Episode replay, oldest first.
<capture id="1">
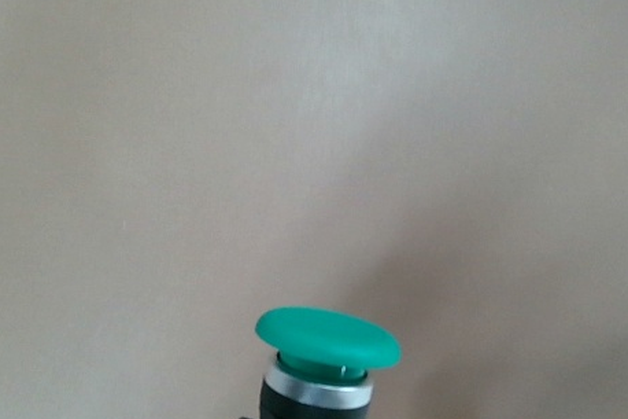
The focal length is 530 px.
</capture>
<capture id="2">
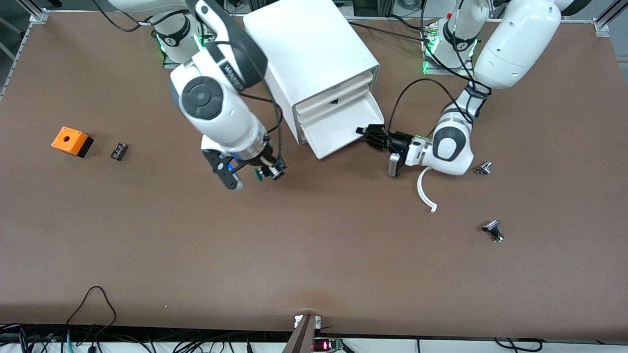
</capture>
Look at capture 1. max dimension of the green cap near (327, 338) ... 3.9 cm
